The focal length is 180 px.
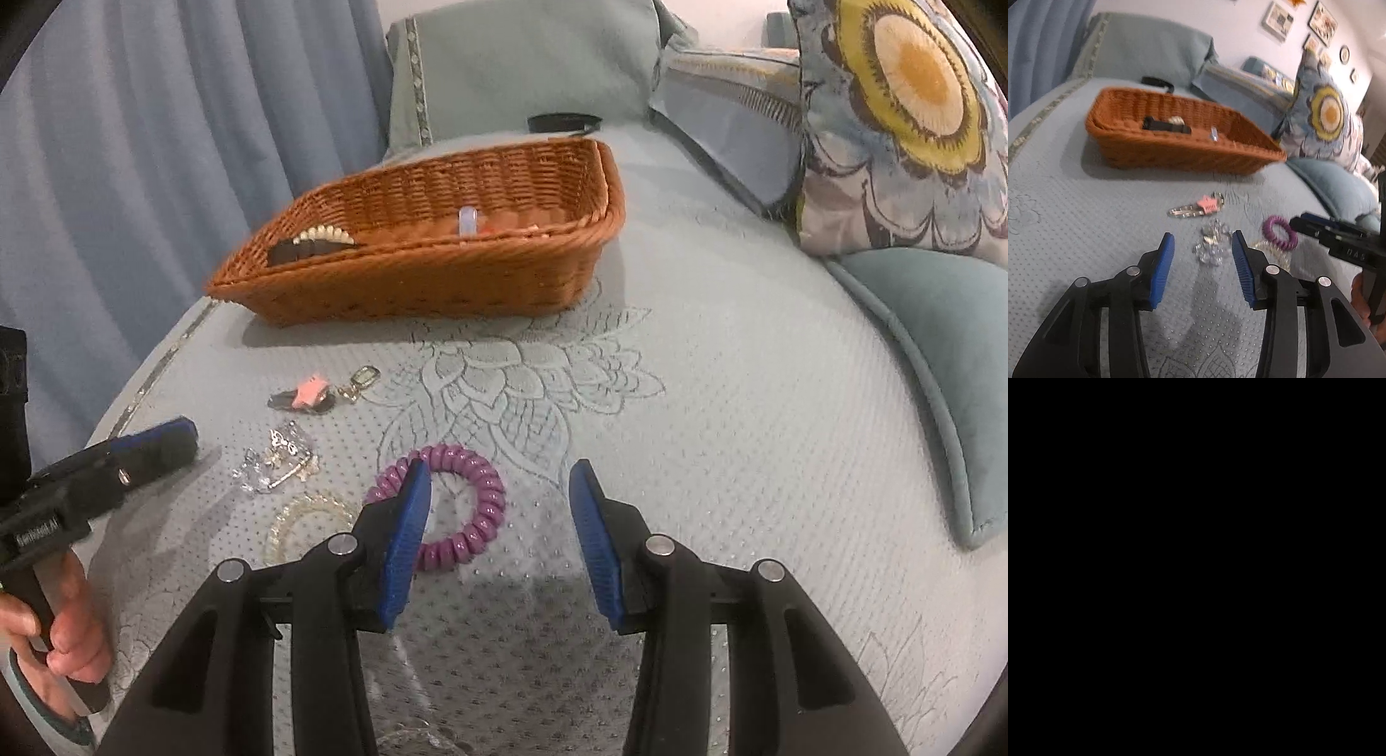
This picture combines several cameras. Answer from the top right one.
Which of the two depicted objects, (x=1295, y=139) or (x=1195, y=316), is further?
(x=1295, y=139)

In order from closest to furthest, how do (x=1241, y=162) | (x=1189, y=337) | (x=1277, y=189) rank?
(x=1189, y=337) → (x=1241, y=162) → (x=1277, y=189)

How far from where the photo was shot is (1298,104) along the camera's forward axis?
0.417 m

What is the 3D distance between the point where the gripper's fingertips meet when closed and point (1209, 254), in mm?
34

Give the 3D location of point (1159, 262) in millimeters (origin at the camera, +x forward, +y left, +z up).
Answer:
(85, 20, -37)

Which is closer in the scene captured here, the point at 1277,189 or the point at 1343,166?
the point at 1277,189

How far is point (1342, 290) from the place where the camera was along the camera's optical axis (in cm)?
16.0

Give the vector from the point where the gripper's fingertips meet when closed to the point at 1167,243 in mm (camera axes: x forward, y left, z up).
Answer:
(-22, 24, 4)

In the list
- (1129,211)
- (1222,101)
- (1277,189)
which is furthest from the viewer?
(1222,101)

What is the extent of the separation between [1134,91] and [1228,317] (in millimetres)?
346

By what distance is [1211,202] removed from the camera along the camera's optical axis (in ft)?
0.629

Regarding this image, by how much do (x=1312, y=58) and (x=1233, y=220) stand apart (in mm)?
540

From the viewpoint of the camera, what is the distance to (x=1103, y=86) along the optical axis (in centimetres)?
54.9

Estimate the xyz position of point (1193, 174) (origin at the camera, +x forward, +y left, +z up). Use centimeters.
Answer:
(24.2, 0.5, 1.9)

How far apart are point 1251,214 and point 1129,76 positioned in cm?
101.2

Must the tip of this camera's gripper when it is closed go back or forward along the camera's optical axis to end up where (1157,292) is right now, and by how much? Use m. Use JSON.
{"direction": "back", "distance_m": 0.061}

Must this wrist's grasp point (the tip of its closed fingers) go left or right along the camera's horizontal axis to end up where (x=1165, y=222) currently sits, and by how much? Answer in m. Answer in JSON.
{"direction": "left", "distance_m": 0.035}

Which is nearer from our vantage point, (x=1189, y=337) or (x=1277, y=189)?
(x=1189, y=337)

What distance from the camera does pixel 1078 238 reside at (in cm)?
12.2

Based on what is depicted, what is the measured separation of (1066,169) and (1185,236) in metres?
0.160

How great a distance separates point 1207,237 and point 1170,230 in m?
0.037

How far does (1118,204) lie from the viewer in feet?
0.538

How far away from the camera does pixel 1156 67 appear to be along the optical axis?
2.797ft

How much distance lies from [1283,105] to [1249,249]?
22.69 inches

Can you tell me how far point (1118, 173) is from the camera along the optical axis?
197mm

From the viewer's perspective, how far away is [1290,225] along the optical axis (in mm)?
191

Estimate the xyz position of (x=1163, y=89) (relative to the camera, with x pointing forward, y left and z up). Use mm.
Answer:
(777, 167, 494)
